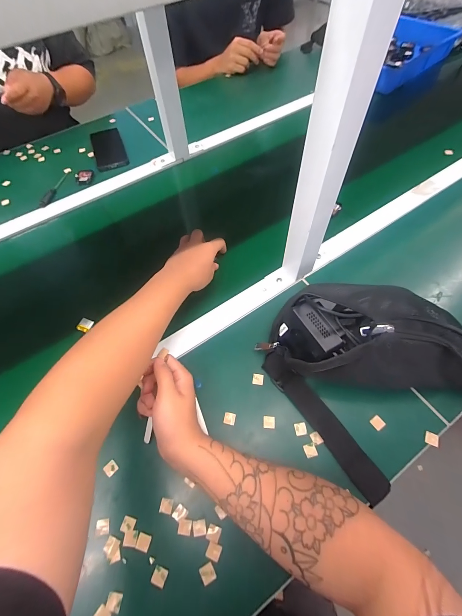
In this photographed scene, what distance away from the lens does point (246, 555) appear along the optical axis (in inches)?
12.71

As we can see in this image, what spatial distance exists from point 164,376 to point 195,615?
255mm

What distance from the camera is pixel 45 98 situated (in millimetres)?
727

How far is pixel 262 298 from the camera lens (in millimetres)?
486

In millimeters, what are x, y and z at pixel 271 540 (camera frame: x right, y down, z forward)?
(41, 237, 286)

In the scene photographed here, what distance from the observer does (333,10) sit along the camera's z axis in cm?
22.6

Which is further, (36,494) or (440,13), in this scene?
(440,13)

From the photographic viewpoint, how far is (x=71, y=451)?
237mm

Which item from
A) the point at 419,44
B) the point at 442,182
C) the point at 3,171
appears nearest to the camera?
the point at 442,182

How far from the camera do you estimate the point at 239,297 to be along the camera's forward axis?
0.489 m

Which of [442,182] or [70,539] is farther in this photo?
[442,182]

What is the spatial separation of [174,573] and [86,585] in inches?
3.95

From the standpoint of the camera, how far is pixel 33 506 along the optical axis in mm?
204

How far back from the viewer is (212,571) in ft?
1.050

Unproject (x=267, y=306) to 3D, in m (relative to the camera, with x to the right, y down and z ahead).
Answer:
(0.062, -0.003, 0.481)

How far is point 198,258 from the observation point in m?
0.432

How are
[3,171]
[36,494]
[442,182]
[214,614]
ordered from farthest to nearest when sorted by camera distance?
[3,171] → [442,182] → [214,614] → [36,494]

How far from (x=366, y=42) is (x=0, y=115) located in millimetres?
1032

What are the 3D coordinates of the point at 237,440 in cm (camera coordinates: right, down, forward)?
(0.9, 18.1, 38.3)

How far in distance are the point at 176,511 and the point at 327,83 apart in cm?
49.4

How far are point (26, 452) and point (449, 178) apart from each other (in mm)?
865

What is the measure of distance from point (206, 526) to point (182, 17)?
1.270 metres
